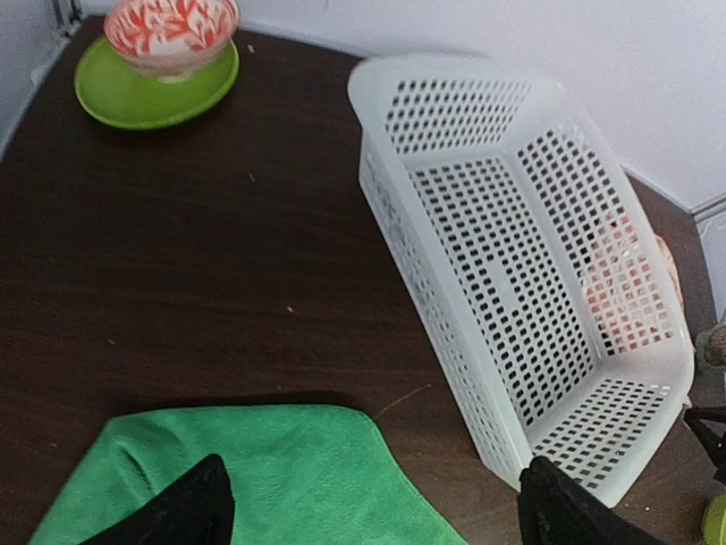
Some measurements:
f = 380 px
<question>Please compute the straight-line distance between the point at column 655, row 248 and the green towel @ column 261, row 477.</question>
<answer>0.390 metres</answer>
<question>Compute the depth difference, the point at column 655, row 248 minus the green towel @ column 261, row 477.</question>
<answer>0.084 metres</answer>
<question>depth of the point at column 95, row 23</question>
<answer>0.268 metres</answer>
